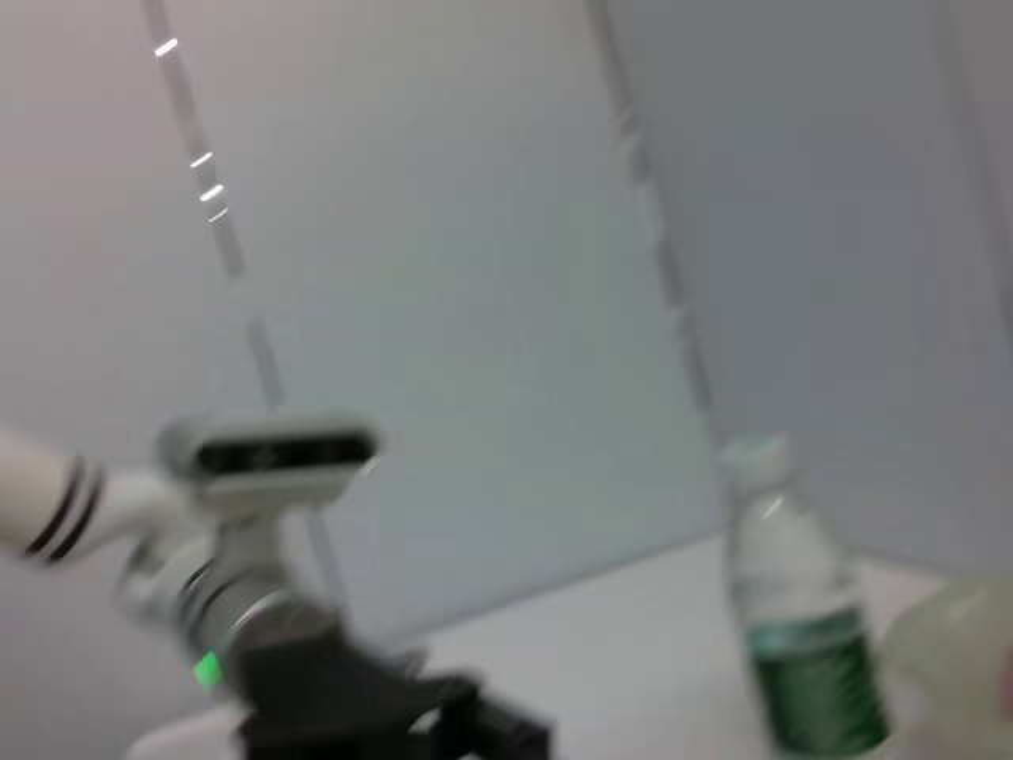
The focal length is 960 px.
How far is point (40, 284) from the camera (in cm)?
79.3
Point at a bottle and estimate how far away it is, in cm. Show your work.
Location: (793, 586)
Edges: (737, 613), (855, 587)
Size in pixels = sqrt((855 - 737)^2 + (613 - 587)^2) = 121 px
Physical size: about 5.5 cm
Distance = focal length * physical size / size in pixels = 960 * 5.5 / 121 = 43.6 cm
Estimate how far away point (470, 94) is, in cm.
89.5
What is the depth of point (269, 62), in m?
0.846
